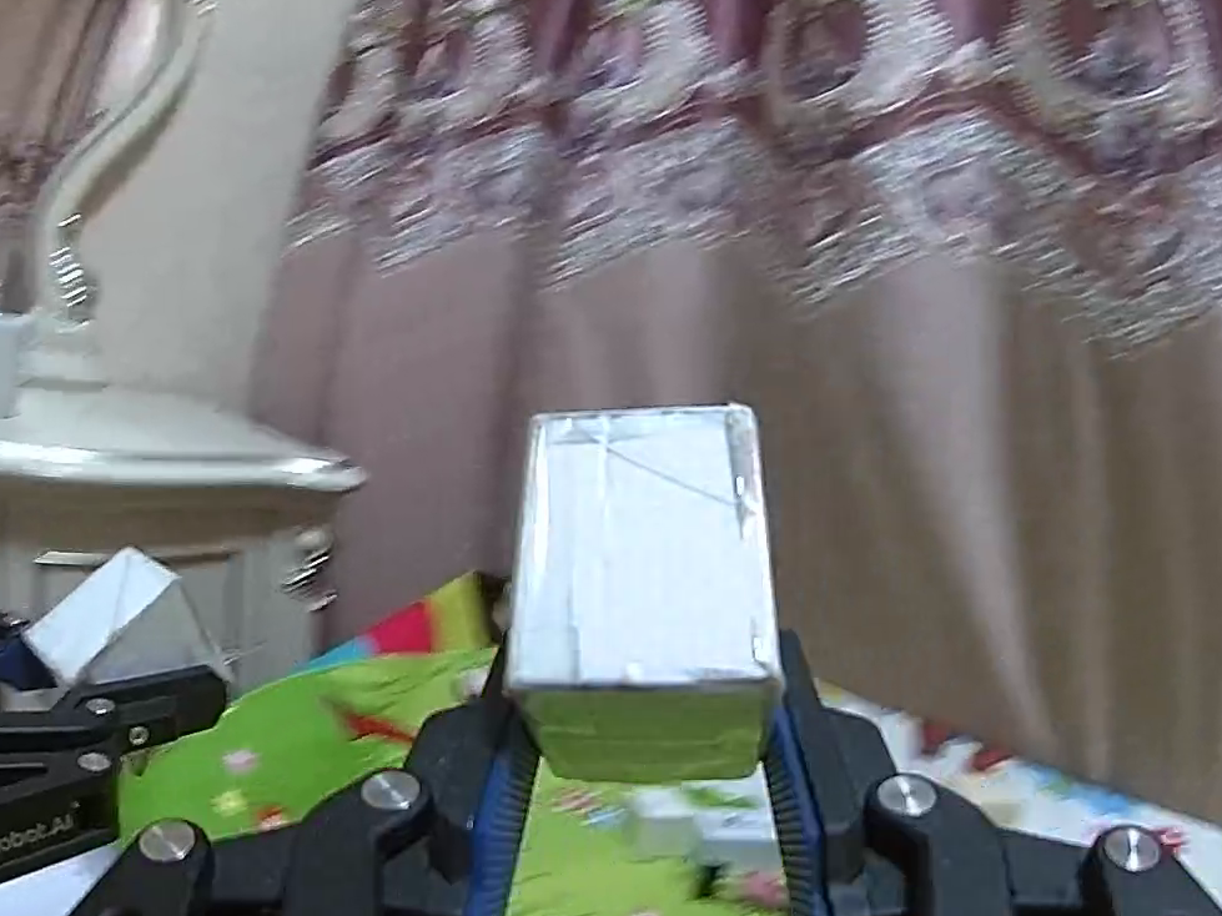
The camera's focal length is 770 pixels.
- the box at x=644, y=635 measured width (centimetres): 3
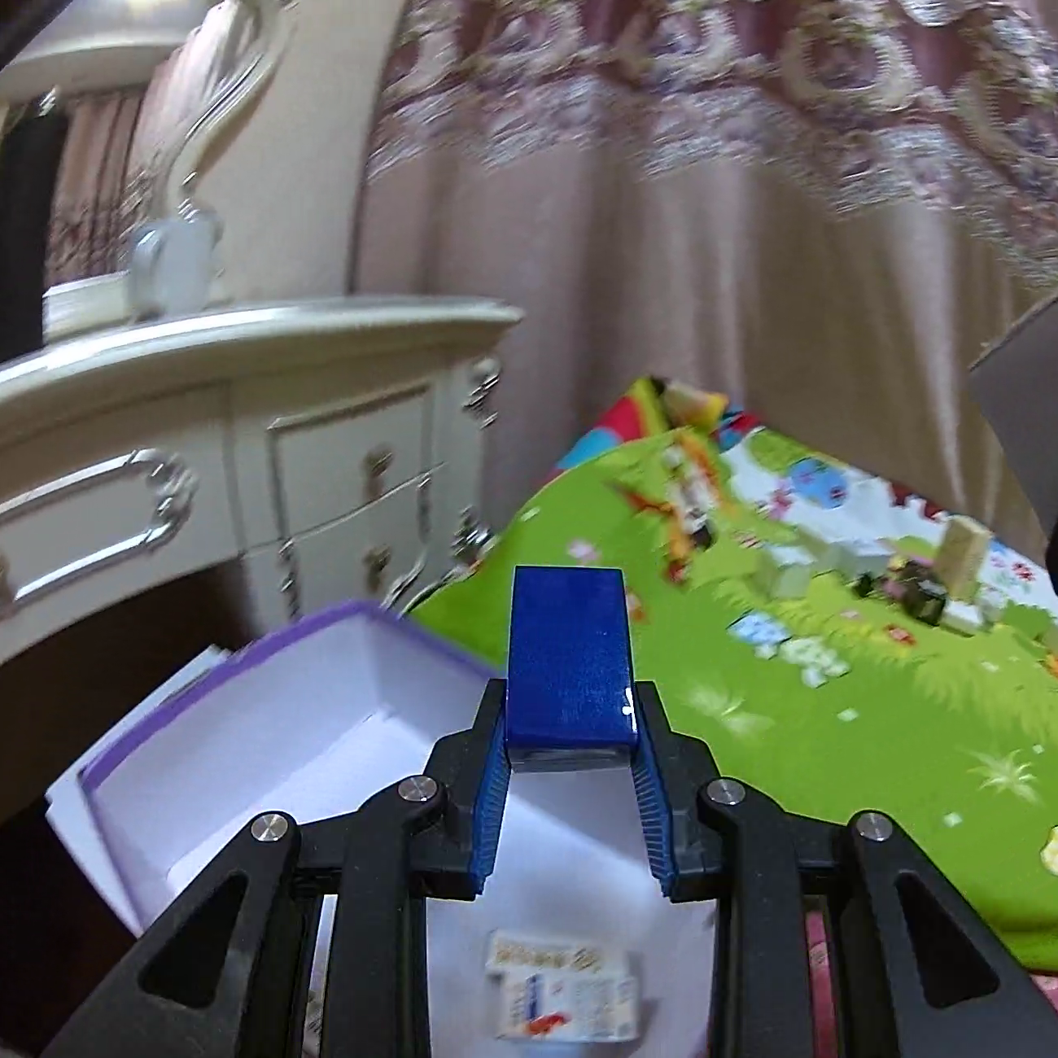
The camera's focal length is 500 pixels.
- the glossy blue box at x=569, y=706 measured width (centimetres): 3
